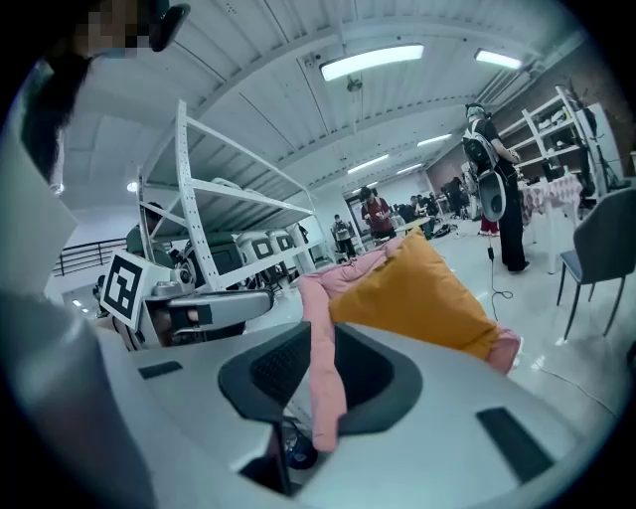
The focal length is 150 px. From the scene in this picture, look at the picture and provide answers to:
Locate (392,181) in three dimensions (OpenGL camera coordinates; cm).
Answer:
(261.8, 267.8, -509.5)

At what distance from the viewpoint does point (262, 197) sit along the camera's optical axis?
987 millimetres

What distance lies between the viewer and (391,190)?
5151mm

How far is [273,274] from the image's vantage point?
6.094ft

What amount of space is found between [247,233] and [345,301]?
2.747ft

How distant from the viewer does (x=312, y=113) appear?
1899mm

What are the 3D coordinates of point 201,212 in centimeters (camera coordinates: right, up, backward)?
(-72.2, 23.7, -73.4)

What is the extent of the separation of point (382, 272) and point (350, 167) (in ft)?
15.89

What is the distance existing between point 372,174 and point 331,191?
1.64 metres

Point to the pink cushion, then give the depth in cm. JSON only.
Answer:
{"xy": [323, 299], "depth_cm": 69.7}

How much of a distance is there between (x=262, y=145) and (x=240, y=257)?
245.4 centimetres

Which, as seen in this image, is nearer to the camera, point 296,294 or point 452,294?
point 452,294

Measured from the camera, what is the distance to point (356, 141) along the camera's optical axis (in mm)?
3068

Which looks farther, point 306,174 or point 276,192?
point 306,174

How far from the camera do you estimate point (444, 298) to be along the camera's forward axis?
0.32 meters

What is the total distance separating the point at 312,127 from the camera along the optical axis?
2228mm

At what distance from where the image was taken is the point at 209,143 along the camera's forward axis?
70.0 centimetres

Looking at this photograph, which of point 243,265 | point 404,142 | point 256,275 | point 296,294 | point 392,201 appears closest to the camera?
point 243,265
